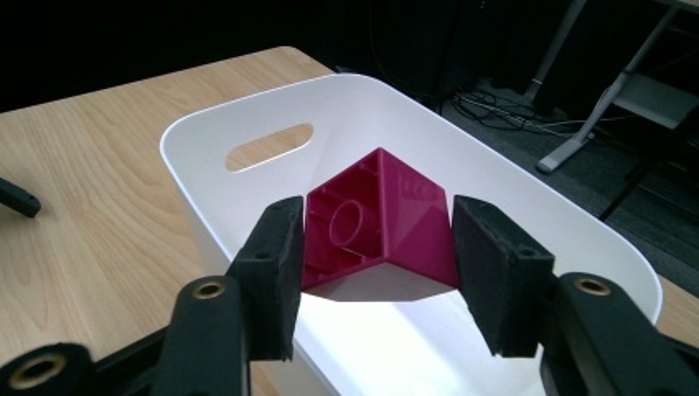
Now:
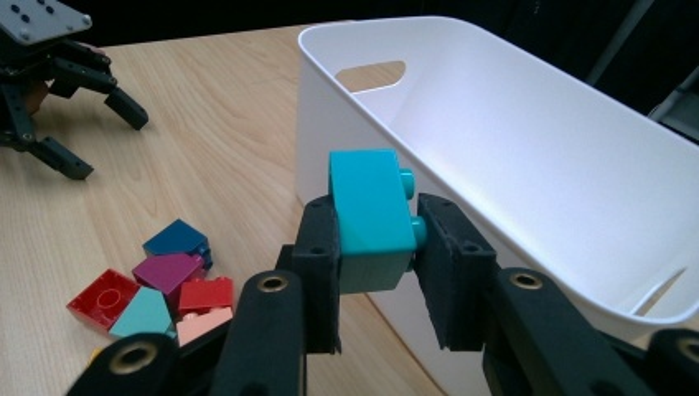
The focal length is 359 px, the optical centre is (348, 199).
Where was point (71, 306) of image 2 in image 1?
out of view
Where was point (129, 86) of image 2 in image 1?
[25, 161]
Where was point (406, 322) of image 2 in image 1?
out of view
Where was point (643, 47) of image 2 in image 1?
[589, 31]
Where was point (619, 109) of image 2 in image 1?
[523, 176]
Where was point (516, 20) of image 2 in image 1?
[465, 16]
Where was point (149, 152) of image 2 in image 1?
[43, 245]
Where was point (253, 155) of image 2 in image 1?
[165, 231]
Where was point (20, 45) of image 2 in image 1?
out of view
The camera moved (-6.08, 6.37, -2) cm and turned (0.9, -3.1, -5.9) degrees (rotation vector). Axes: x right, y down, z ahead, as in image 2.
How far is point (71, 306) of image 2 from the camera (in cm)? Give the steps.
Same point in image 1: out of view, so can't triangulate
Estimated depth: about 21.6 cm
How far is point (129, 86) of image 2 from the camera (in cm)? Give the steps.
Same point in image 1: (25, 161)
Lens distortion: small
With the camera's turn undone = (25, 161) rotated by (-0.9, 3.1, 5.9) degrees = (64, 138)
Shift in x = 64 - 129 = -65 px
Pixels from centre = 64 - 348 = -284 px
Depth = (focal length * move right - pixels from centre * move ahead) / shift = (359 * (-6.08) - (-284) * (-2)) / (-65) = (-2182.72 - 568) / (-65) = -2750.72 / (-65) = 42.3 cm
